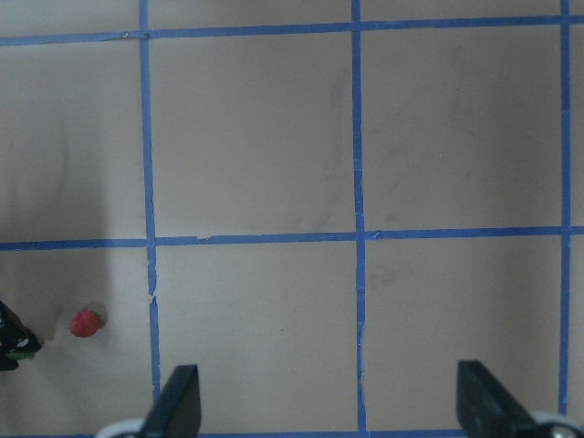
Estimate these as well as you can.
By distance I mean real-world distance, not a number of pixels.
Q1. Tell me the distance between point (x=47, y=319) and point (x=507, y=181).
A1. Around 0.560 m

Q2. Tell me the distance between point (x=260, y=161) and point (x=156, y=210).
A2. Around 0.133 m

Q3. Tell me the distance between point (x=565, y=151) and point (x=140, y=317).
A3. Around 0.525 m

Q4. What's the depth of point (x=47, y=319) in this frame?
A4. Around 0.501 m

